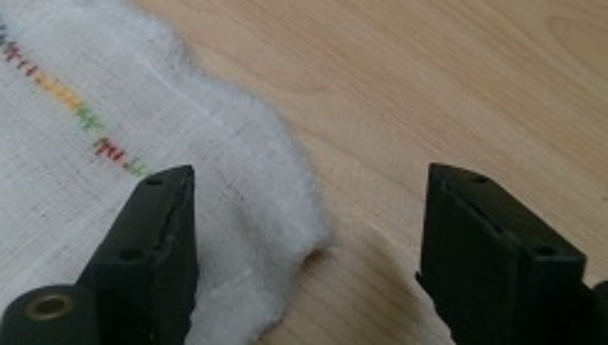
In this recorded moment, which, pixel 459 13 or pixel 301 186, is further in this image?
pixel 459 13

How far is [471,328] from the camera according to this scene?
0.082m

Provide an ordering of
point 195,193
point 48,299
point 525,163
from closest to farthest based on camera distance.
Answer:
point 48,299 → point 195,193 → point 525,163

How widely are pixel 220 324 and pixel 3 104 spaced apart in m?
0.069

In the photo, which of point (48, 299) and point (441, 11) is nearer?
point (48, 299)

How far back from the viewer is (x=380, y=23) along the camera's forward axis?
144 millimetres

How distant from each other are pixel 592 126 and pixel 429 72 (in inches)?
1.68

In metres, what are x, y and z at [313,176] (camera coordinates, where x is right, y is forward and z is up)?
(0.002, 0.123, -0.001)

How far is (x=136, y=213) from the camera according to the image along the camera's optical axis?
0.251ft

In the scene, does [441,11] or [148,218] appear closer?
[148,218]

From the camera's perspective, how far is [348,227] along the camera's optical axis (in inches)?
4.72

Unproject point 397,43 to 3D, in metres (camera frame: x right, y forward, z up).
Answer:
(0.024, 0.142, 0.034)

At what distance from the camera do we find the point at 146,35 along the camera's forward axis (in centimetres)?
12.9

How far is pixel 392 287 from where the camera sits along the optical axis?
4.57 inches

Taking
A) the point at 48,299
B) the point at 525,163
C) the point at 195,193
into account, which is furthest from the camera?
the point at 525,163

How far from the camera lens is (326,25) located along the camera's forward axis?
0.141m

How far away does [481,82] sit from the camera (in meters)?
0.141

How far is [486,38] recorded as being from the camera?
146mm

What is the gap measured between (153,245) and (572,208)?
0.102 meters

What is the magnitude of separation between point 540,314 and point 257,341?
2.22 inches

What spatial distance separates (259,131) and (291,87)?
0.018 metres

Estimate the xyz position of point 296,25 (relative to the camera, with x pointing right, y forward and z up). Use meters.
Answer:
(-0.002, 0.140, 0.038)

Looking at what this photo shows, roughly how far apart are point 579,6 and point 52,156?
0.145m
